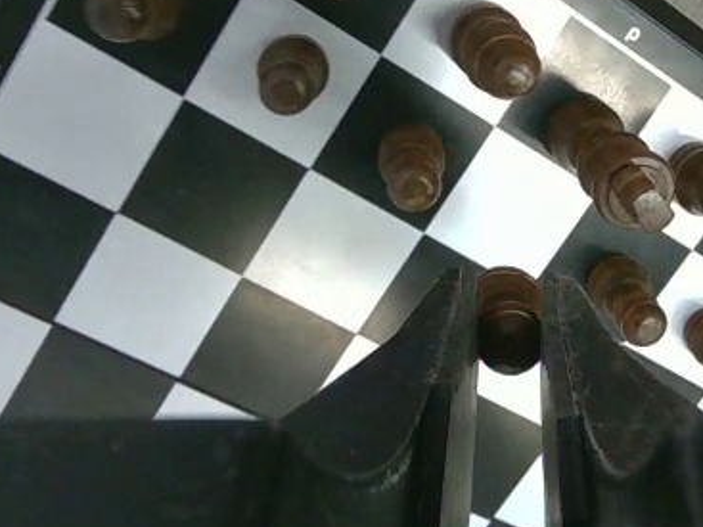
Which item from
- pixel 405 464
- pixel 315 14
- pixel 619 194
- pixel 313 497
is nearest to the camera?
pixel 313 497

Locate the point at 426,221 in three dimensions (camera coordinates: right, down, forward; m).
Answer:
(0.019, -0.010, 0.203)

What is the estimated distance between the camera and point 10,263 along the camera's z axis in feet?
0.69

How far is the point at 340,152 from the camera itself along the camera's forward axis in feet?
0.65

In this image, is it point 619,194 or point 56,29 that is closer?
point 619,194

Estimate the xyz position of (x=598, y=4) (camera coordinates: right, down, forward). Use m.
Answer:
(0.057, -0.060, 0.181)

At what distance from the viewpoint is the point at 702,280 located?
0.21m

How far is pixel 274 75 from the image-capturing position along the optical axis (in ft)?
0.54

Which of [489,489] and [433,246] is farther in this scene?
[489,489]

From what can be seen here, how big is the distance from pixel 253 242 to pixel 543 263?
0.07m

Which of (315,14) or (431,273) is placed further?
(431,273)

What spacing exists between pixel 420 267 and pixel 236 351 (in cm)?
5.0

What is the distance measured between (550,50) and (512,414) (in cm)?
9.9

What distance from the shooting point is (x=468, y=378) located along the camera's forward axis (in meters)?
0.11

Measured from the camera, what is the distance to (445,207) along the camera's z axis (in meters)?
0.20

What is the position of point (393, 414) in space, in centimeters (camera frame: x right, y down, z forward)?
(0.5, 1.5, 8.5)

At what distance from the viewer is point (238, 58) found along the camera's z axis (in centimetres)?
18.9

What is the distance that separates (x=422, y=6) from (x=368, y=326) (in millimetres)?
81

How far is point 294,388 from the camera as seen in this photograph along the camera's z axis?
0.22 m

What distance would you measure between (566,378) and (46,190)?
146 millimetres

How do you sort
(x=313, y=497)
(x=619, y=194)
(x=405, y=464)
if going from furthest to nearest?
(x=619, y=194)
(x=405, y=464)
(x=313, y=497)

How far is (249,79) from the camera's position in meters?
0.19

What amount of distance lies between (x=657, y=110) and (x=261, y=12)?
0.10 meters
